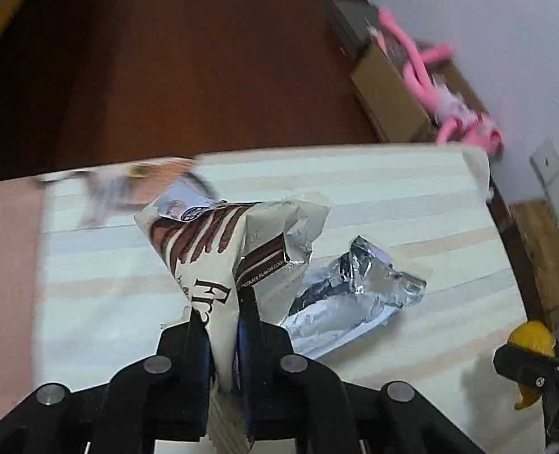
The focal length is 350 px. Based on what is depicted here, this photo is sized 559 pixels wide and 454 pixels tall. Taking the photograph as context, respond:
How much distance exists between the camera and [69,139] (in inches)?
29.21

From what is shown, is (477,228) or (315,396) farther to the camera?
(477,228)

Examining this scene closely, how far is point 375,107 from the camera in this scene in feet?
2.658

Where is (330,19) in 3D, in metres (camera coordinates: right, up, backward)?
(0.216, 0.753, -1.103)

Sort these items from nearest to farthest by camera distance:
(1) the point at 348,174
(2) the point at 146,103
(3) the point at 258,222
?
(3) the point at 258,222, (1) the point at 348,174, (2) the point at 146,103

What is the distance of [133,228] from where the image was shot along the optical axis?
223 millimetres

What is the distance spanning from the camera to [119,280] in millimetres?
206

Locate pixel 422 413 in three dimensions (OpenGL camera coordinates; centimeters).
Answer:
(3.1, -3.8, -6.0)

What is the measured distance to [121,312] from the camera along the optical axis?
0.198 metres

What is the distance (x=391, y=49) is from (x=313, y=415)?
956mm

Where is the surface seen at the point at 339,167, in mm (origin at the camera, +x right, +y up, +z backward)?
(49, 48, -276)

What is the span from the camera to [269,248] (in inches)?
5.13

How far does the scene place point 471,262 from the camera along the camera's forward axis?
0.259 m

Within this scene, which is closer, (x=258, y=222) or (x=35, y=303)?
(x=258, y=222)

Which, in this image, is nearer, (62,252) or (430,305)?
(62,252)

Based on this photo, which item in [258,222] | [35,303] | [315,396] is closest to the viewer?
[315,396]

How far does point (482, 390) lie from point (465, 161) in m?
0.214

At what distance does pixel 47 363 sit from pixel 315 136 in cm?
81.1

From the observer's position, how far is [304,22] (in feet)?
3.738

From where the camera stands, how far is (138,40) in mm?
956

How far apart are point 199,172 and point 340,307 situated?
155 mm

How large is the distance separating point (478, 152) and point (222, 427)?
1.374 feet

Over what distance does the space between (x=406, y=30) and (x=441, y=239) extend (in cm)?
105.4
